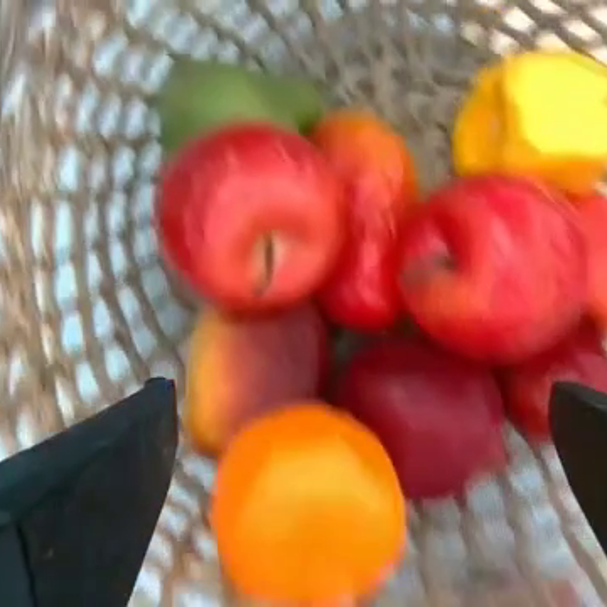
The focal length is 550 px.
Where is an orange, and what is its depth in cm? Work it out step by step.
Pixel: (306, 503)
Endpoints: (211, 504), (403, 504)
Apparent size = 403 − 211 = 192 px
True size ≈ 6.6 cm
Depth = focal length × true size / apparent size = 550 × 6.6 / 192 = 18.9 cm
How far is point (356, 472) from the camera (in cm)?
18.3
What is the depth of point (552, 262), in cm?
20.8
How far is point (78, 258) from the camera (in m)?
0.25
